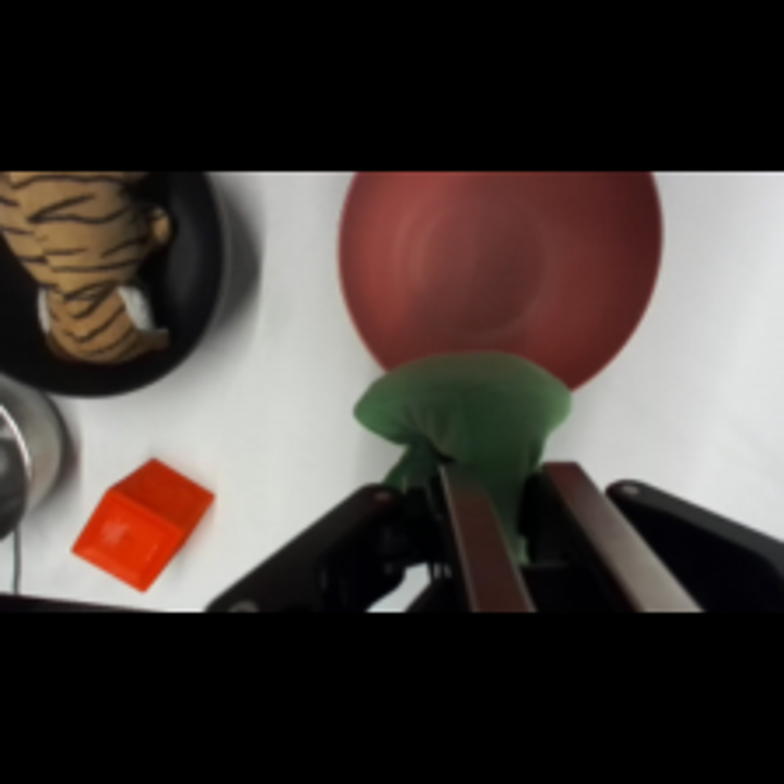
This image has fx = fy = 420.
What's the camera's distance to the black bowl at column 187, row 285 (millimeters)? 290 mm
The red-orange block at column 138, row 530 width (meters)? 0.06 m
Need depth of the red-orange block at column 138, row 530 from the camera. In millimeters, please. 281 mm
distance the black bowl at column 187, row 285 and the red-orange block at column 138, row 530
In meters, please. 0.17 m
